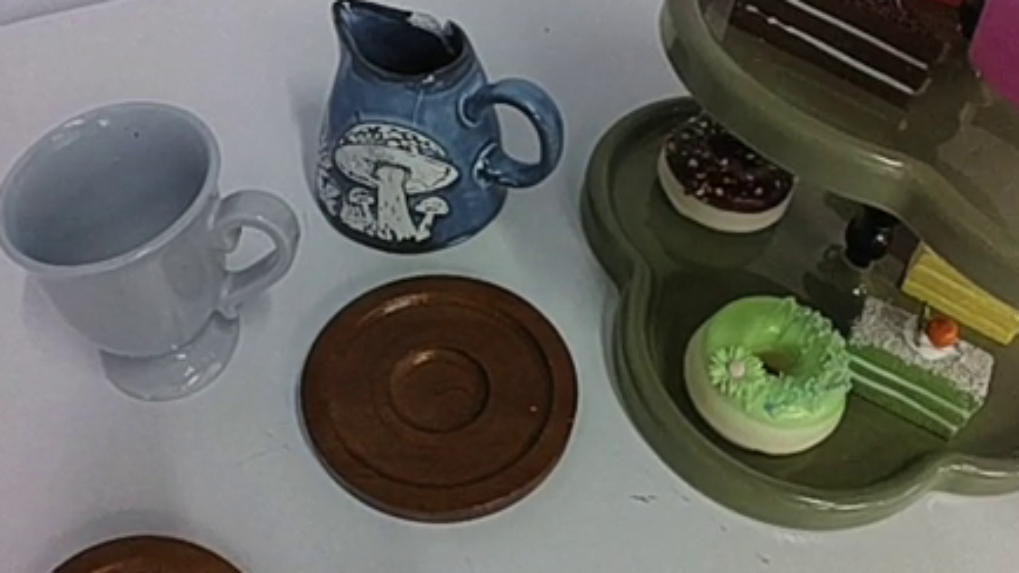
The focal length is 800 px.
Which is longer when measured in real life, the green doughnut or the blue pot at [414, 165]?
blue pot

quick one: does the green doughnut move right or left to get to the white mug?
left

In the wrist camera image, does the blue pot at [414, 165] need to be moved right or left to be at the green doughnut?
right

